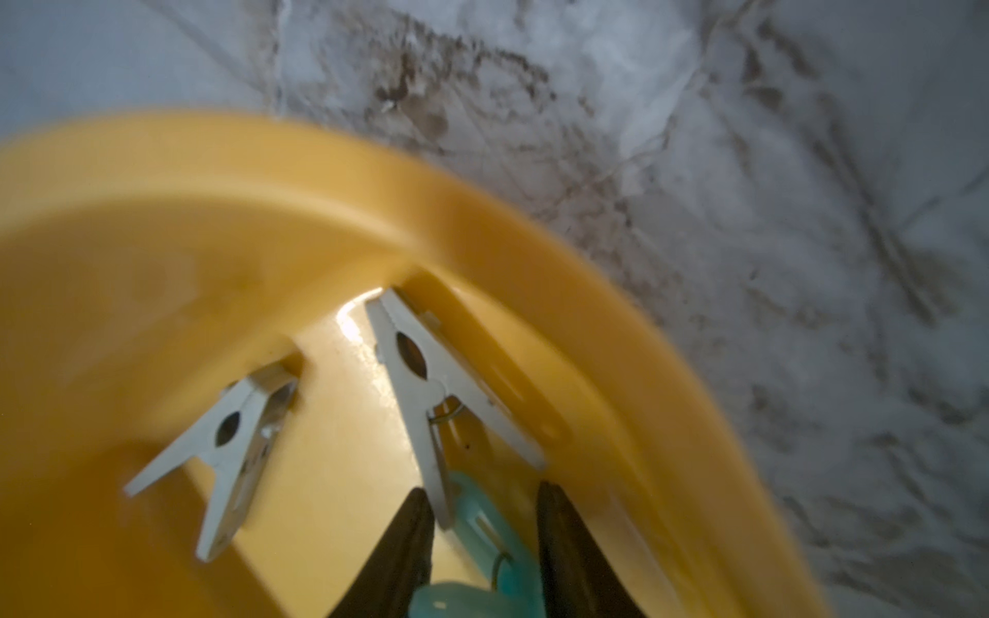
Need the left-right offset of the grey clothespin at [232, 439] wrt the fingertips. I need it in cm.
6.9 to the left
